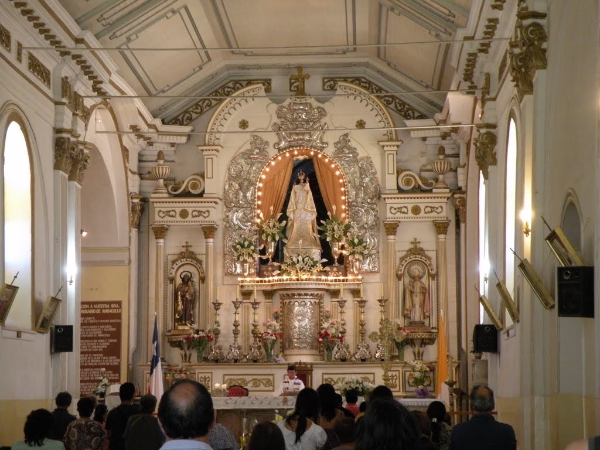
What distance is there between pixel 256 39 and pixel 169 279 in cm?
528

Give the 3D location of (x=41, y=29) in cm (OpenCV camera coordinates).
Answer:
(-372, -283, 1534)

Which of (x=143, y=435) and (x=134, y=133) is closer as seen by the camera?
(x=143, y=435)

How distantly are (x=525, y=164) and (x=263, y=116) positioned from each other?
10471 mm

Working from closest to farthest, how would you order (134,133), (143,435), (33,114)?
1. (143,435)
2. (33,114)
3. (134,133)

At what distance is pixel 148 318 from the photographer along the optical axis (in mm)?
22156

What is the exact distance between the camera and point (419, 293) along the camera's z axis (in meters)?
21.8

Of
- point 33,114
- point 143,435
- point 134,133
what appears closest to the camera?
point 143,435

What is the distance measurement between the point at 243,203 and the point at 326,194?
1.79 m

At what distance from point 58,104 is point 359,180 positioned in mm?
7842

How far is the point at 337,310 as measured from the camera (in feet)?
72.3

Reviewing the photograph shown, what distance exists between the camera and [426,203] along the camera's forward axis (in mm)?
22094

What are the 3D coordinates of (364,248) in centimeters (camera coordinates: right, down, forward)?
(135, 48, 2220)

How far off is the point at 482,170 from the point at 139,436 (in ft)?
34.1

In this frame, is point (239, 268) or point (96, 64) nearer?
point (96, 64)

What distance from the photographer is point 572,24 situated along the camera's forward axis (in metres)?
11.1

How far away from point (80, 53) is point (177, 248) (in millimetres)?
6589

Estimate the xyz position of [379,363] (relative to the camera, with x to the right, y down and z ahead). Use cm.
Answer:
(157, 272, 2088)

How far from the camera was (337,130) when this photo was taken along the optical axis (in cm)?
2172

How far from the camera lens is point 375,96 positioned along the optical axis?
22672mm

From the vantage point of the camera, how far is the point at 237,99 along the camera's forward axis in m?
22.7

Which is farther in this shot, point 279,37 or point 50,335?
point 279,37

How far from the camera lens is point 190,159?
75.2 ft
